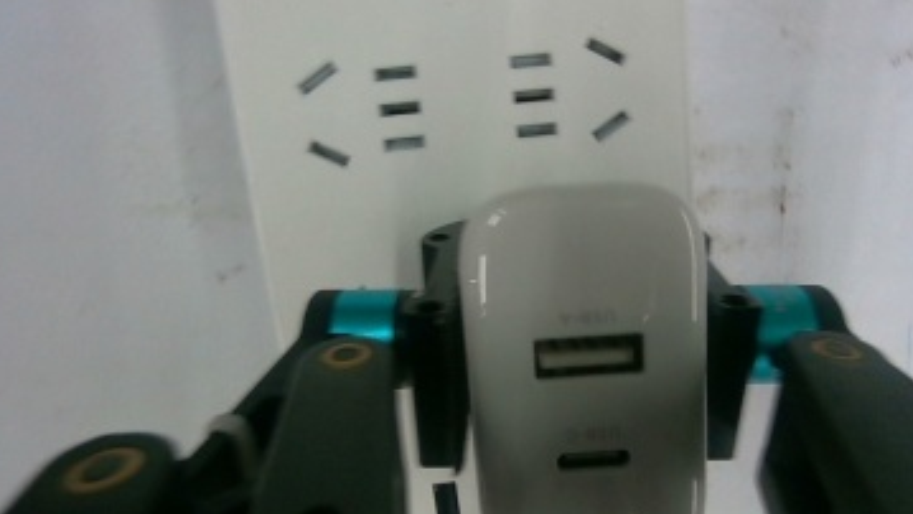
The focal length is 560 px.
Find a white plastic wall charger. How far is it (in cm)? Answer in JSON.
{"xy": [581, 255], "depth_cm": 7.9}
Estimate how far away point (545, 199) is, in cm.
7.9
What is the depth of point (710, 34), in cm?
13.3
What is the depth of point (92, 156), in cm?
12.9
